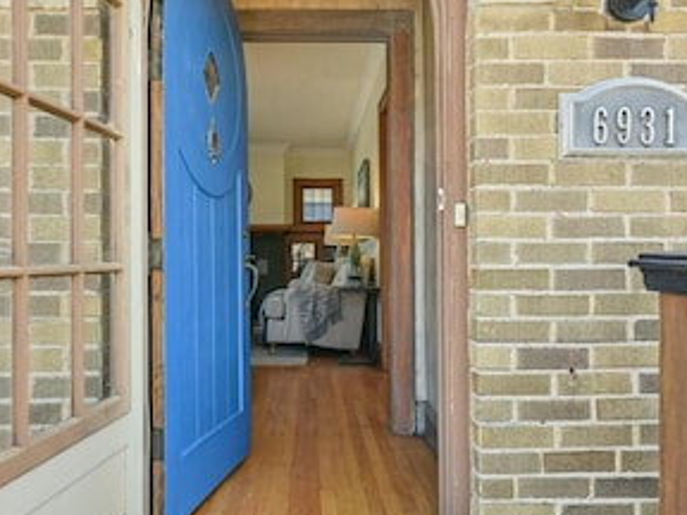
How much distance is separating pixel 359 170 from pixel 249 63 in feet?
11.6

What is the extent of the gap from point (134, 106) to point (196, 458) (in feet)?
4.31

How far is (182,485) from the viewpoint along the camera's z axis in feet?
8.22

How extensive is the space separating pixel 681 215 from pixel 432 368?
1.83 metres

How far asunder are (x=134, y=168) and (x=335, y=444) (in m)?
1.92

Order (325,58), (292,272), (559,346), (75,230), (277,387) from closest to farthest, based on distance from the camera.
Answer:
1. (75,230)
2. (559,346)
3. (277,387)
4. (325,58)
5. (292,272)

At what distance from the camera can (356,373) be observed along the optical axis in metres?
5.43

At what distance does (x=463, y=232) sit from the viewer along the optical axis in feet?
7.23

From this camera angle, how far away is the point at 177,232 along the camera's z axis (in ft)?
8.20

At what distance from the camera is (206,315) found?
273cm

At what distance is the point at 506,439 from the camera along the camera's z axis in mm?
2115

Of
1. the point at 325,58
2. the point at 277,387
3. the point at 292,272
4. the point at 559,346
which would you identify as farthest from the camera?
the point at 292,272

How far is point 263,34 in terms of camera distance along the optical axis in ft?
11.3

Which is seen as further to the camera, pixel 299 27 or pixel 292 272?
pixel 292 272

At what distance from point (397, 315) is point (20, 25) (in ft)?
8.63

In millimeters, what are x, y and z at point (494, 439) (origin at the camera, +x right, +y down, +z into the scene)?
(443, 531, 2115)

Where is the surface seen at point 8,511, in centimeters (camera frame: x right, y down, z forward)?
(-68, 51, 145)

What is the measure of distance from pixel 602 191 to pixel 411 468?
62.3 inches

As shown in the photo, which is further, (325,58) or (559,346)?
(325,58)

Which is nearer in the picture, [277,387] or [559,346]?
[559,346]

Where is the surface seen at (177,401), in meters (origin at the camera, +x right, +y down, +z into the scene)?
(-0.58, 0.50, 2.49)

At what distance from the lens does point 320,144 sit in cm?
1073

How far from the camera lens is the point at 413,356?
3.79m
